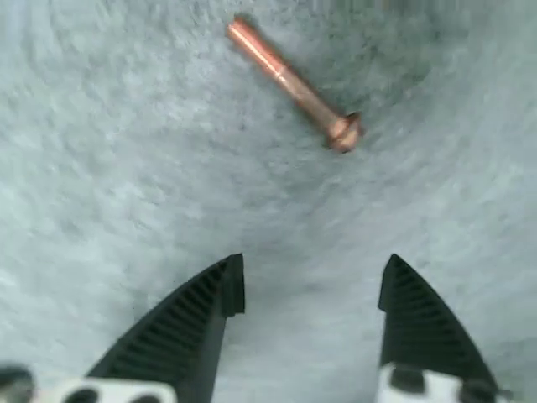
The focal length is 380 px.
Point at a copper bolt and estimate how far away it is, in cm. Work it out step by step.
Location: (293, 85)
Opposite edges: (237, 15), (357, 143)
Size in the image = √((357 - 237)² + (143 - 15)²) = 175 px
Actual size ≈ 7.6 cm
Distance = focal length × actual size / size in the image = 380 × 7.6 / 175 = 16.5 cm
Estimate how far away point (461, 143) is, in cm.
18.8
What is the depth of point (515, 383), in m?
0.253
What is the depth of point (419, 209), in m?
0.201
